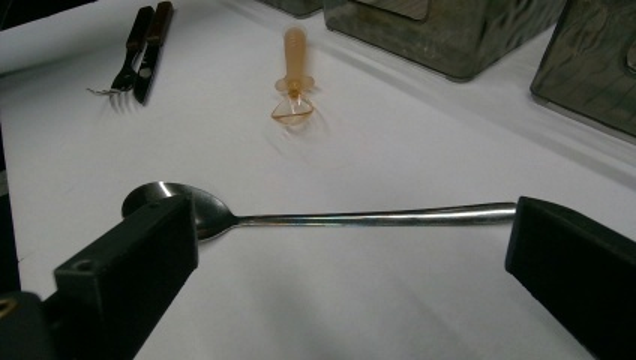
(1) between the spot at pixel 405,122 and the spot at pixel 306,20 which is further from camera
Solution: The spot at pixel 306,20 is the more distant one.
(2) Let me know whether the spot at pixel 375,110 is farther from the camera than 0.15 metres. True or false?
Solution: True
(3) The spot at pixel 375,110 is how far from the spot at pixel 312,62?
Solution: Best guess: 0.082 metres.
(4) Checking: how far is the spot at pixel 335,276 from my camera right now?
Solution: It's 0.140 metres away.
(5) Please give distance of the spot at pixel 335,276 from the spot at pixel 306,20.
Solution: They're about 0.265 metres apart.
